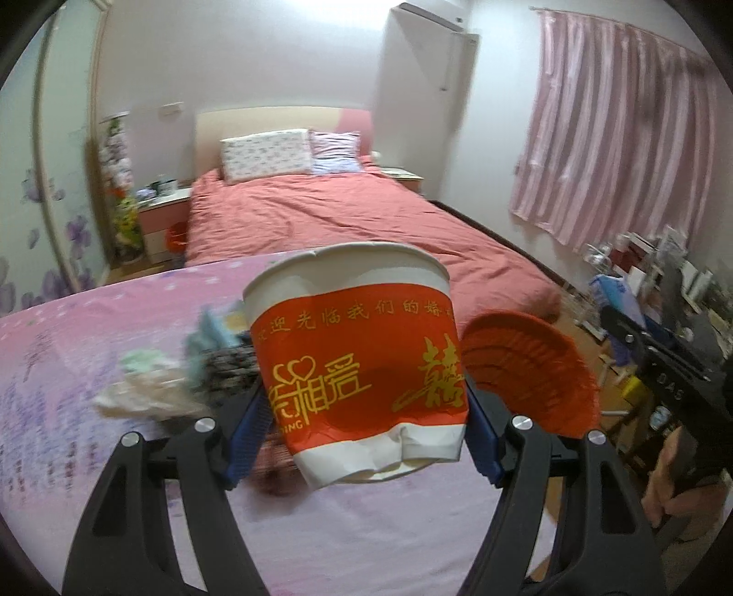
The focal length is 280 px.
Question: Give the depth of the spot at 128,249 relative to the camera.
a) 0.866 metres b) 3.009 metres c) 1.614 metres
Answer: c) 1.614 metres

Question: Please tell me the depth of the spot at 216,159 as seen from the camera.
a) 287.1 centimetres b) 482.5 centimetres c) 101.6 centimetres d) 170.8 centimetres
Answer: d) 170.8 centimetres

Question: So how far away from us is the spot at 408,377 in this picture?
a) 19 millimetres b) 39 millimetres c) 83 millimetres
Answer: c) 83 millimetres

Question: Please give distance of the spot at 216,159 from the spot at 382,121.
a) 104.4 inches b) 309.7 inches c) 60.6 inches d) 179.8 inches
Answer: c) 60.6 inches

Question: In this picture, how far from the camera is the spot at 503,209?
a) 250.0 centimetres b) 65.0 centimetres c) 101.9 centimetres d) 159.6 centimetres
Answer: a) 250.0 centimetres

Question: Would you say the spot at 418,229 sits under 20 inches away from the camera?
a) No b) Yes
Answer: a) No

